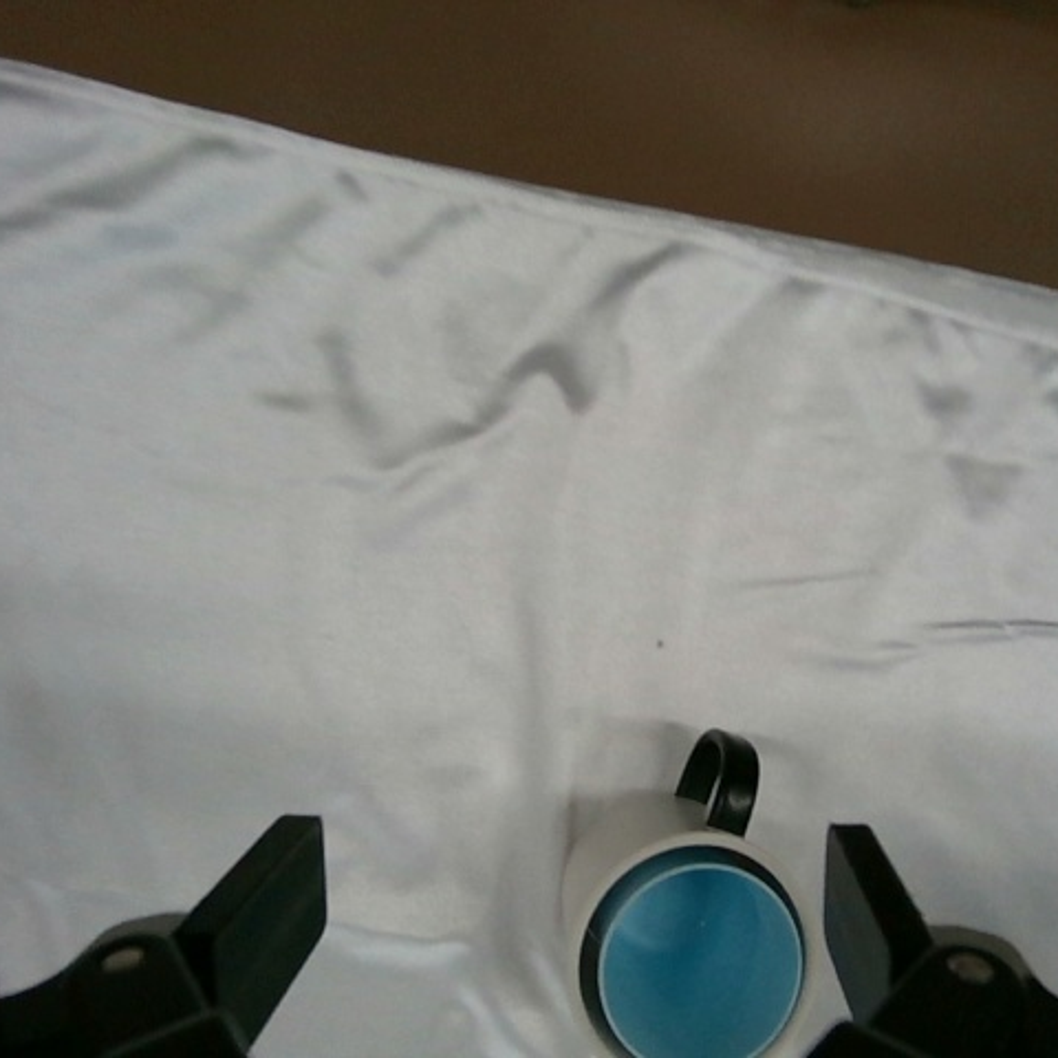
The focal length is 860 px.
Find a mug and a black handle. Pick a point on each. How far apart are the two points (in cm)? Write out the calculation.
Mug: at (728, 975), depth: about 33.3 cm
Black handle: at (724, 765), depth: about 33.5 cm
Offset across the image: about 8.2 cm
Depth offset = 33.5 - 33.3 = 0.2 cm
Straight-line distance = sqrt(offset across the image^2 + depth offset^2) = sqrt(8.2^2 + 0.2^2) = 8.2 cm
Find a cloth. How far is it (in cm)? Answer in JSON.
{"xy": [375, 494], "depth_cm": 38.6}
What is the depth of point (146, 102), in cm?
38.0
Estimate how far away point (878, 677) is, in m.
0.41
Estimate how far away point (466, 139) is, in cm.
40.0
